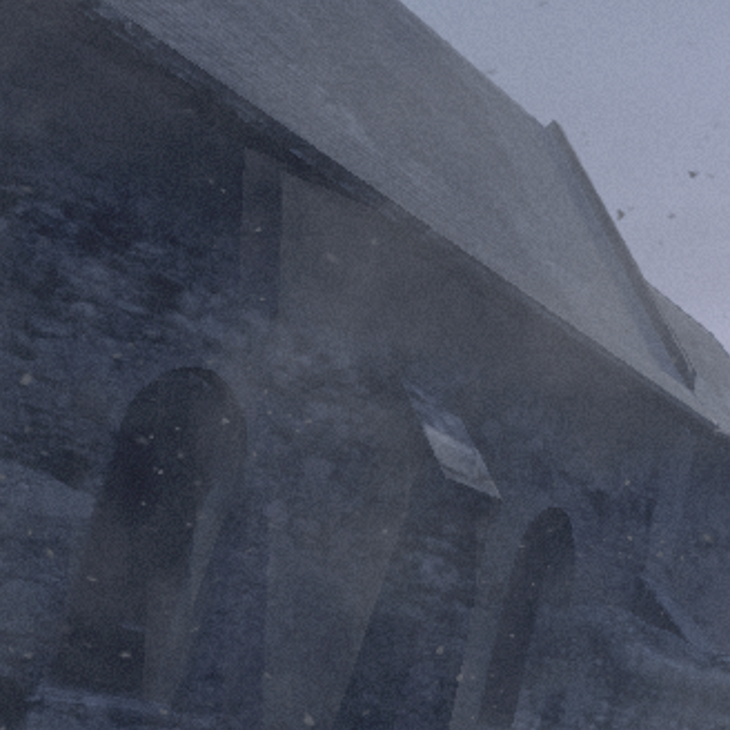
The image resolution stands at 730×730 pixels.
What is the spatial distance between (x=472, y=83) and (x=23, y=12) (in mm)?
8710

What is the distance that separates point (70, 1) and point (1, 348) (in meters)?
2.24

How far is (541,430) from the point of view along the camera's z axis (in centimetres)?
787

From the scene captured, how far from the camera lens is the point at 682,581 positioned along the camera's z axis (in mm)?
9641

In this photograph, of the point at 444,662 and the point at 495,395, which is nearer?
the point at 444,662

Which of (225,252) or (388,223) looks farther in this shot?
(388,223)

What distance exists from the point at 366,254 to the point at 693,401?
5.20 metres

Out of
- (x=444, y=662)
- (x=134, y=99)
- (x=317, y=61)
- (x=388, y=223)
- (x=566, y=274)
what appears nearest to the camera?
(x=444, y=662)

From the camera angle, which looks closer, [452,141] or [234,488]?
[234,488]

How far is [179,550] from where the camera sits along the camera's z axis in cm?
590

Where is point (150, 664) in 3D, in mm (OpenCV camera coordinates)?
(-1753, 2467, 5628)

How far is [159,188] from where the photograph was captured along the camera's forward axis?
5874 millimetres

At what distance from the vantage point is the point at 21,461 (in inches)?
198

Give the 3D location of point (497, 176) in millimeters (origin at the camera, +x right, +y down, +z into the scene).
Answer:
(1848, -2457, 10203)

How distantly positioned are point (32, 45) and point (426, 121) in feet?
17.0

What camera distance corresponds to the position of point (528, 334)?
26.0 ft

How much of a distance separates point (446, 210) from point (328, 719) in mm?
5259

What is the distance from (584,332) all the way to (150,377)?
187 inches

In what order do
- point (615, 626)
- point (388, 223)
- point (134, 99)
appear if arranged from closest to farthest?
point (134, 99) < point (388, 223) < point (615, 626)

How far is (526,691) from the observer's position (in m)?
7.63

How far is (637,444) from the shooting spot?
28.9ft

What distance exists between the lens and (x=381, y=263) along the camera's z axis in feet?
22.8

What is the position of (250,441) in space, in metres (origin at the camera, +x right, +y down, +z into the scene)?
(-0.93, 0.67, 5.97)
